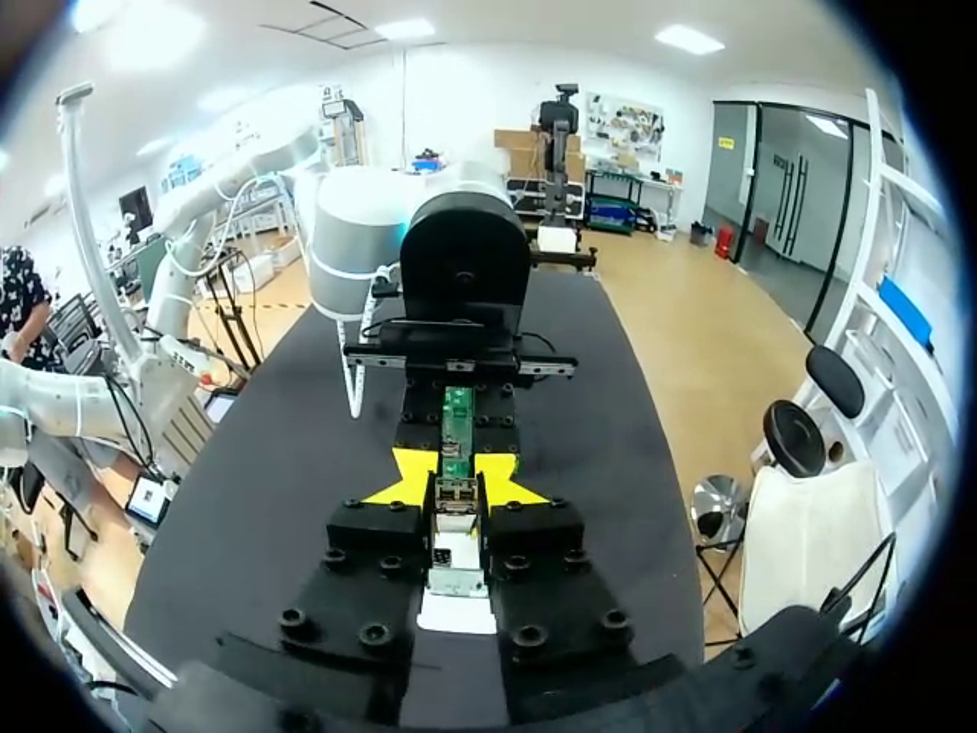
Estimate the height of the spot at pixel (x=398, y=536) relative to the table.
Roughly 25.2 centimeters.
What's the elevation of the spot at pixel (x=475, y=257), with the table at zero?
Roughly 27.3 centimeters.
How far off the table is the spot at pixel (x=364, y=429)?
Roughly 0.0 centimeters.
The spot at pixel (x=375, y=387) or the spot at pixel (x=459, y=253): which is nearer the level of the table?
The spot at pixel (x=375, y=387).
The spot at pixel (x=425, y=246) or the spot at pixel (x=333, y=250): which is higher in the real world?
The spot at pixel (x=425, y=246).
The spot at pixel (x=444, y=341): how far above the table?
Roughly 22.9 centimeters.
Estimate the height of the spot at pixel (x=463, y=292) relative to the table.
Roughly 25.3 centimeters.
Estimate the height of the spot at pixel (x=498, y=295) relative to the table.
Roughly 25.0 centimeters.
